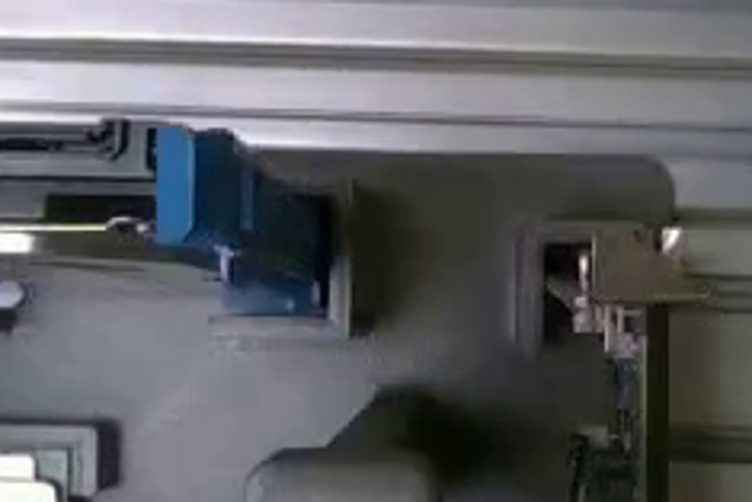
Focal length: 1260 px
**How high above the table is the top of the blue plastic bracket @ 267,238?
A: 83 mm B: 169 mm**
B: 169 mm

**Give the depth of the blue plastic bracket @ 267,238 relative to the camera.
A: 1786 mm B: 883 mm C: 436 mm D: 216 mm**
D: 216 mm

